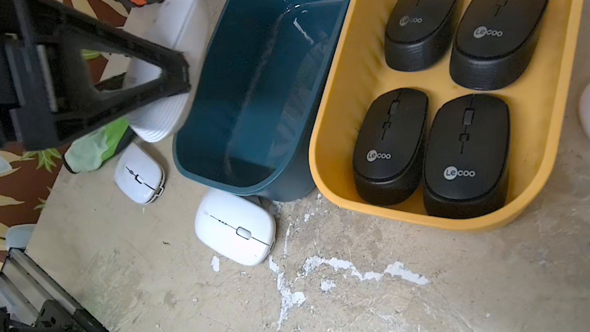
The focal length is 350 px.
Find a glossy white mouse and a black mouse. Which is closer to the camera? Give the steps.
Glossy white mouse: pixel (138, 175), depth ≈ 44.9 cm
Black mouse: pixel (496, 38), depth ≈ 25.2 cm
Comparison: 25.2 < 44.9
Answer: black mouse
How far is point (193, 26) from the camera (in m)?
0.218
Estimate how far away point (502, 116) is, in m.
0.247
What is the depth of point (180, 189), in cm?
43.7
